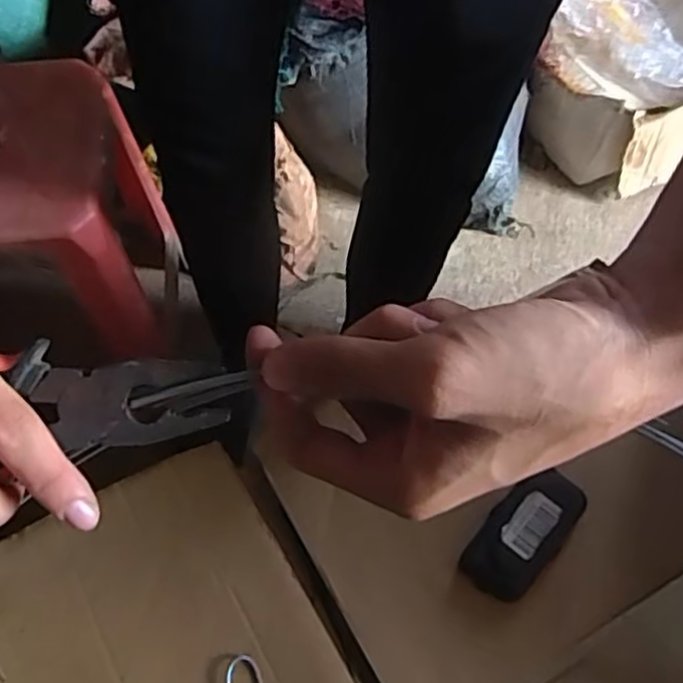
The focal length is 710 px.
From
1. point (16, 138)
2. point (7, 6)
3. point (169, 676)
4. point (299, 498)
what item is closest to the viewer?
point (169, 676)

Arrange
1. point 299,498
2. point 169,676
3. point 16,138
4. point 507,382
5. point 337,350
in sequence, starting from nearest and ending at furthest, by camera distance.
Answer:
point 507,382 → point 337,350 → point 169,676 → point 299,498 → point 16,138

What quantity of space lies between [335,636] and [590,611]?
188 mm

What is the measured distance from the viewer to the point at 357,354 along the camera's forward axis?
0.763 ft

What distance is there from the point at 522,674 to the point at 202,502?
0.263 metres

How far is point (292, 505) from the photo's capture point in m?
0.555

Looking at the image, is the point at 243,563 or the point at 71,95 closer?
the point at 243,563

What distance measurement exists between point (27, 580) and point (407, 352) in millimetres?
417

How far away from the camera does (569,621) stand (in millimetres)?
527

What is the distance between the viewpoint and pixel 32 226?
690mm

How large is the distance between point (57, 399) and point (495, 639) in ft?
1.285

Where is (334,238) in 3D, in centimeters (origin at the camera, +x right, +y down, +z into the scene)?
(-1.5, -18.1, 126.9)

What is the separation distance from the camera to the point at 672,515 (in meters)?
0.582

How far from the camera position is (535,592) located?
21.15 inches

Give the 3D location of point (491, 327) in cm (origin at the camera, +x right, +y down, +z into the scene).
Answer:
(4.5, -0.4, 22.1)

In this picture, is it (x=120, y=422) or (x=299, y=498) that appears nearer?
(x=120, y=422)

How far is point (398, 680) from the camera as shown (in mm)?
497

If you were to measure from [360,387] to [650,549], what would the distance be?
0.430m

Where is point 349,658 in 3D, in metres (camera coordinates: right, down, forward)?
(0.005, 0.228, 0.504)

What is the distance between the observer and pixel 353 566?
0.533 m

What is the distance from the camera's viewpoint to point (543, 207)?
1.317m

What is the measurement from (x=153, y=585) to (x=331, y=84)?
0.764 meters

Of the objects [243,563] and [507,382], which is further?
[243,563]
